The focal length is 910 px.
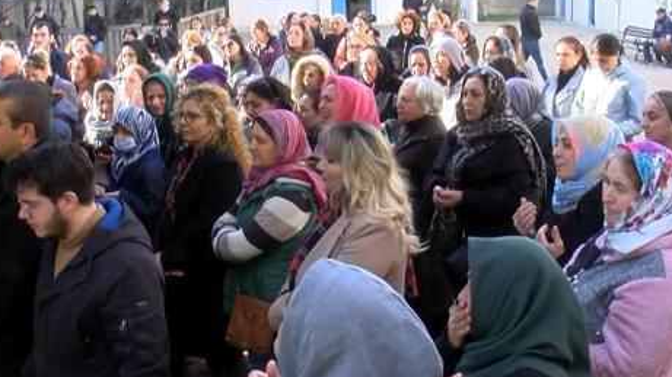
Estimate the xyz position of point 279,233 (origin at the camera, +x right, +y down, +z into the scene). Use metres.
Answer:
(-0.25, 0.20, 3.94)

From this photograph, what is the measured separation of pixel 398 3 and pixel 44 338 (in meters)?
36.2

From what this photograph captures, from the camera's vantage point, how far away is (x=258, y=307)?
404cm

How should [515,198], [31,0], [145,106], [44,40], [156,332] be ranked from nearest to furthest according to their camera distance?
[156,332], [515,198], [145,106], [44,40], [31,0]

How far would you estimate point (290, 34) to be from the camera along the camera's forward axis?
9.69m

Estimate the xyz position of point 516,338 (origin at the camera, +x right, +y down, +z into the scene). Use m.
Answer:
(0.44, 0.37, 2.21)

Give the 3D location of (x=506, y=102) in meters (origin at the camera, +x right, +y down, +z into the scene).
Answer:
(0.90, -0.45, 4.81)

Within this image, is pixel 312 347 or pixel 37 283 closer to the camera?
pixel 312 347

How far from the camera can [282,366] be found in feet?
5.61

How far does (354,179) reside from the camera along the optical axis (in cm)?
333

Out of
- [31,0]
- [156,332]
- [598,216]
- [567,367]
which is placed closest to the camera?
[567,367]

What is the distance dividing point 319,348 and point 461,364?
2.64ft

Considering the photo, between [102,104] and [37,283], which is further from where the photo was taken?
[102,104]

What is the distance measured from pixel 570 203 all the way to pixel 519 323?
1.68 m

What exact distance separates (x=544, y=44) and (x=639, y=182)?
27889mm

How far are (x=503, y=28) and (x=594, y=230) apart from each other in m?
6.20

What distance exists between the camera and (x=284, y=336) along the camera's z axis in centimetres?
168

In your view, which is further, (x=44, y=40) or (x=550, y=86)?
(x=44, y=40)

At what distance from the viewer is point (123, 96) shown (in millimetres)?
7107

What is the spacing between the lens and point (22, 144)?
11.8 ft

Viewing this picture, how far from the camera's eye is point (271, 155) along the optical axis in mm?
4040

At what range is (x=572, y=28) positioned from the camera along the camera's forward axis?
120ft

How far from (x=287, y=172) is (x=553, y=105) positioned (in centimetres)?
392
